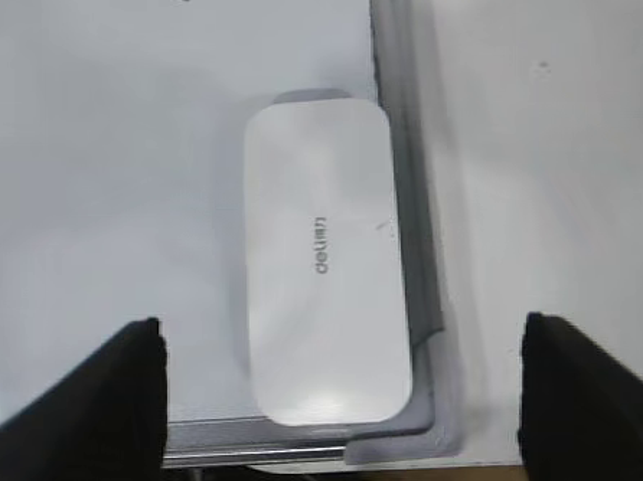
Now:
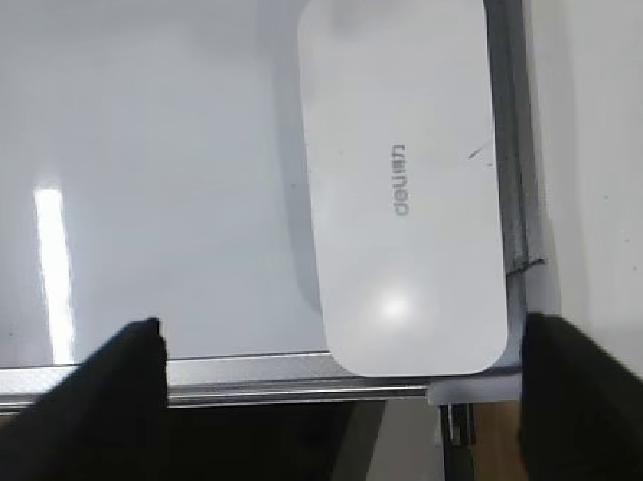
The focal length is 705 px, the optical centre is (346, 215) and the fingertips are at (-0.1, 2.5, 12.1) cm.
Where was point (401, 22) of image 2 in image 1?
[324, 130]
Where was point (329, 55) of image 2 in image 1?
[267, 151]
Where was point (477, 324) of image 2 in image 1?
[385, 371]
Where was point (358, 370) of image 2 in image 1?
[279, 419]
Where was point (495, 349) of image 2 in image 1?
[401, 393]
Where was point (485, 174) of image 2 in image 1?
[389, 243]
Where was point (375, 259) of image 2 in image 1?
[298, 314]
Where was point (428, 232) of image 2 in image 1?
[343, 289]
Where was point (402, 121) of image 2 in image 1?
[323, 200]
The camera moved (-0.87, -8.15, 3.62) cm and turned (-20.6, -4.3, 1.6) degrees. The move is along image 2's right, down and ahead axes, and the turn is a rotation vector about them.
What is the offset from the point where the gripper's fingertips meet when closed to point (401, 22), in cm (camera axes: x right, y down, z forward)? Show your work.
In image 1: (324, 130)
Lens distortion: small
With the camera's turn undone = (324, 130) rotated by (20.6, 4.3, -1.6) degrees = (372, -152)
Parallax in y = -152 − 22 = -174 px
Pixels from centre = -152 − 215 = -367 px
Depth = (focal length × move down − pixels from centre × move ahead) / parallax = (705 × (-8.15) − (-367) × 3.62) / (-174) = (-5745.75 − (-1328.54)) / (-174) = -4417.21 / (-174) = 25.4 cm
Right of the camera = (x − centre x) × depth / focal length = (401 − 346) × 25.4 / 705 = 2.0 cm
Down from the camera = (y − centre y) × depth / focal length = (22 − 215) × 25.4 / 705 = -7.0 cm
Offset = (right, down, depth) − fingertips = (2.0, -7.0, 25.4) − (-0.1, 2.5, 12.1) = (2.1, -9.5, 13.3) cm
Between the fingers? no
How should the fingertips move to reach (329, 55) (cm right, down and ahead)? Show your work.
In image 1: (267, 151)
Lens distortion: small
With the camera's turn undone = (267, 151) rotated by (20.6, 4.3, -1.6) degrees = (310, -123)
Parallax in y = -123 − 55 = -178 px
Pixels from centre = -123 − 215 = -338 px
Depth = (focal length × move down − pixels from centre × move ahead) / parallax = (705 × (-8.15) − (-338) × 3.62) / (-178) = (-5745.75 − (-1223.56)) / (-178) = -4522.19 / (-178) = 25.4 cm
Right of the camera = (x − centre x) × depth / focal length = (329 − 346) × 25.4 / 705 = -0.6 cm
Down from the camera = (y − centre y) × depth / focal length = (55 − 215) × 25.4 / 705 = -5.8 cm
Offset = (right, down, depth) − fingertips = (-0.6, -5.8, 25.4) − (-0.1, 2.5, 12.1) = (-0.5, -8.3, 13.3) cm
Between the fingers? no
